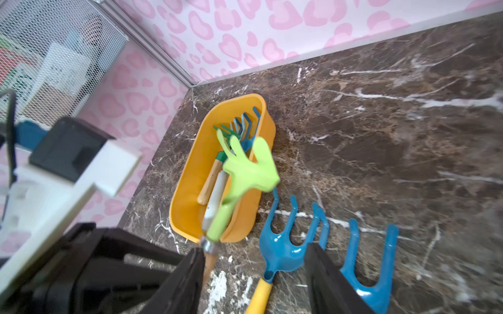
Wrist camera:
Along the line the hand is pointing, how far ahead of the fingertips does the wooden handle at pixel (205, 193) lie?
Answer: About 22.0 cm, forward only.
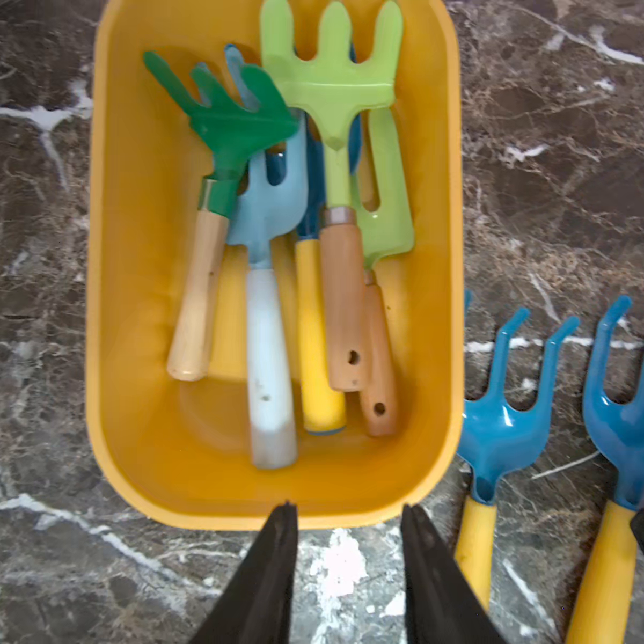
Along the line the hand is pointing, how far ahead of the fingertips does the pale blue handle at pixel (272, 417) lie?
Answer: About 8.9 cm, forward only.
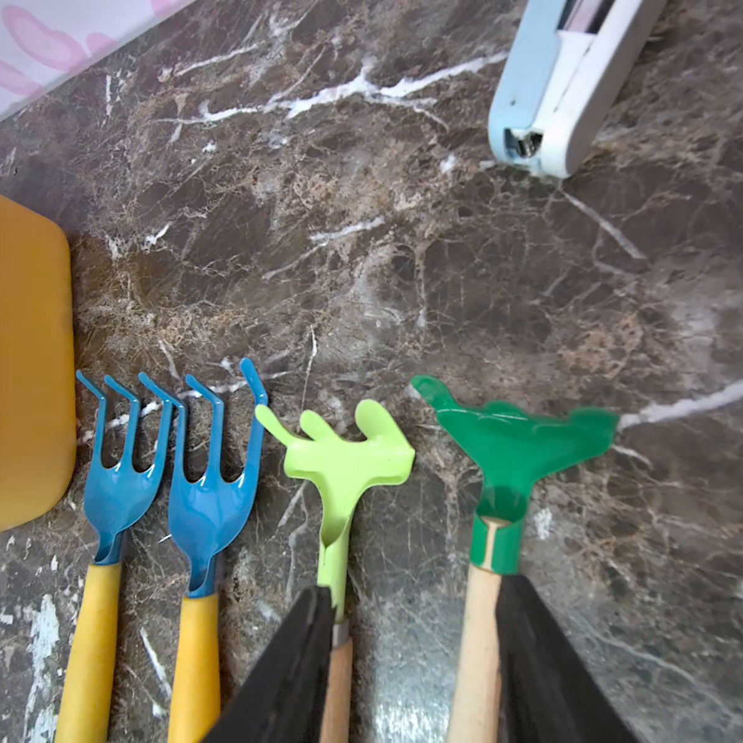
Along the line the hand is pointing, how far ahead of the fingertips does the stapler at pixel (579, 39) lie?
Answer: About 13.7 cm, forward only.
